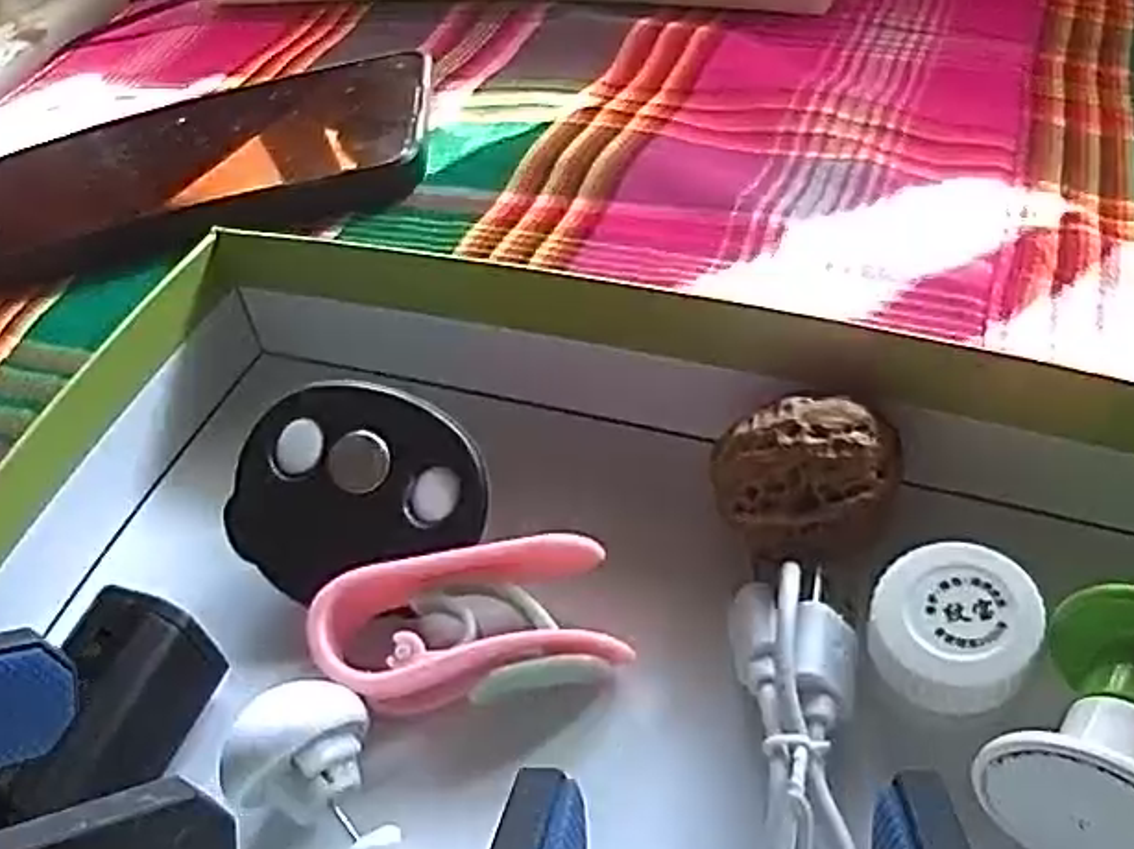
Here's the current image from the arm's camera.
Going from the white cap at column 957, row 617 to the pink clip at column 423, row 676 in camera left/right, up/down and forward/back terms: 8.1 centimetres left, 0.9 centimetres down and 0.1 centimetres forward.
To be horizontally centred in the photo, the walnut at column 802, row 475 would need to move left.
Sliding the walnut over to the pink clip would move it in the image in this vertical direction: down.
